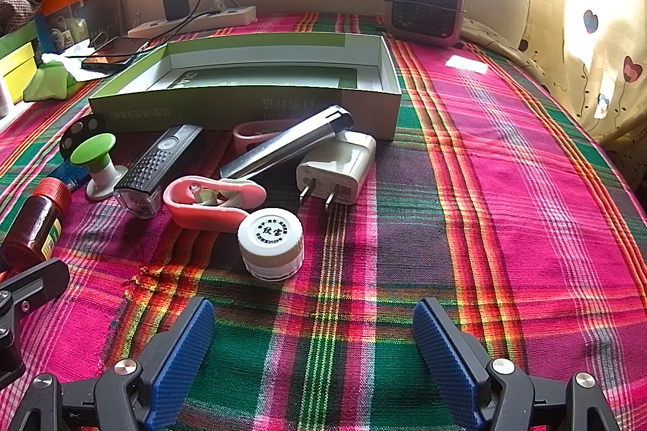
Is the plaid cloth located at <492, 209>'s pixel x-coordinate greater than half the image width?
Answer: yes
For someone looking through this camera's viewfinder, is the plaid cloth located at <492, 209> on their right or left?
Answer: right
